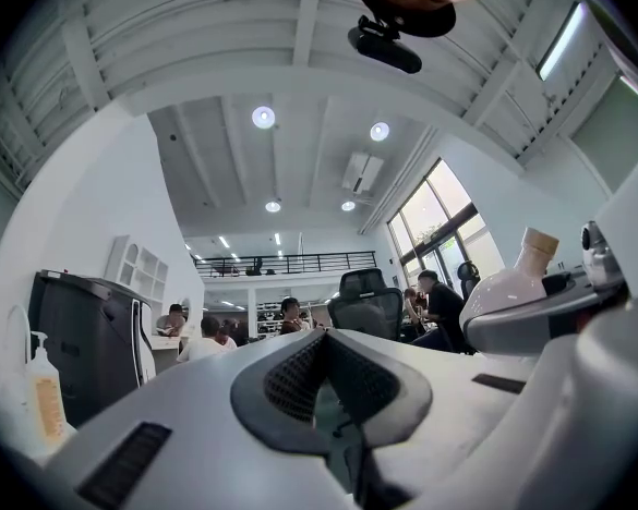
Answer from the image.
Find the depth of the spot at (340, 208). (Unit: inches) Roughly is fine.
About 279 inches
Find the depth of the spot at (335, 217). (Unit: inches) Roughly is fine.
About 279 inches
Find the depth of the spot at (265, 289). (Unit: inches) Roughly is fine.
About 224 inches
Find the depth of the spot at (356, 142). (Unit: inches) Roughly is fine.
About 178 inches
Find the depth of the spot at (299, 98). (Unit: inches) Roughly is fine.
About 130 inches
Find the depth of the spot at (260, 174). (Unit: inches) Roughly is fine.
About 212 inches
